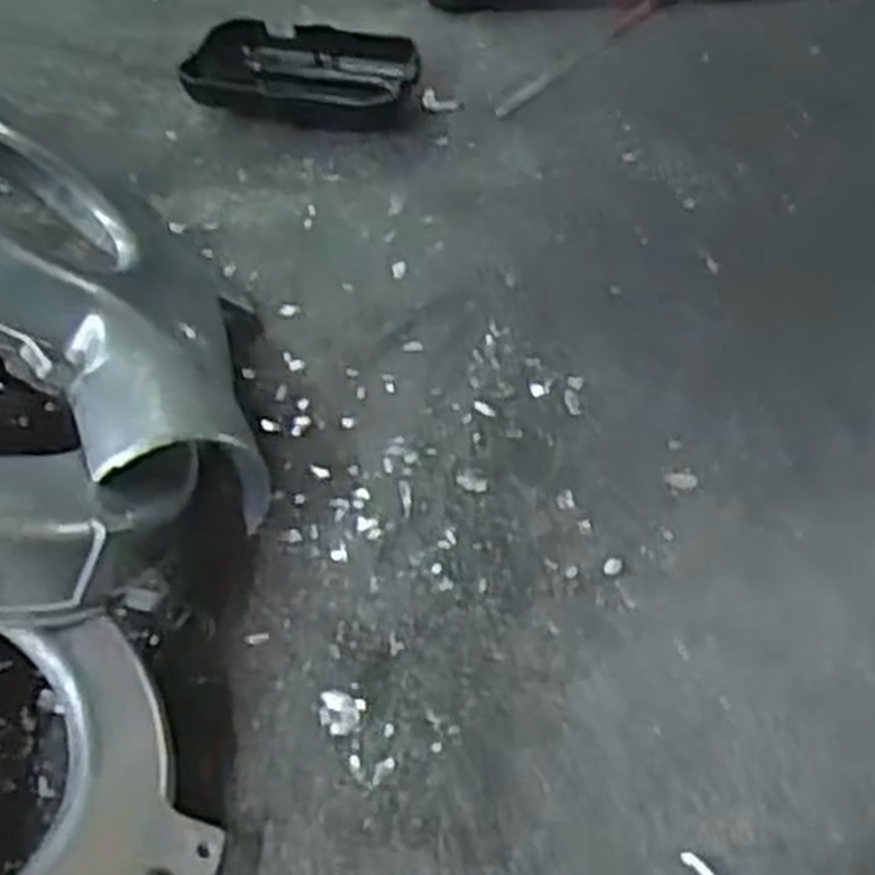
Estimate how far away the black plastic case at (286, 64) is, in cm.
55.2
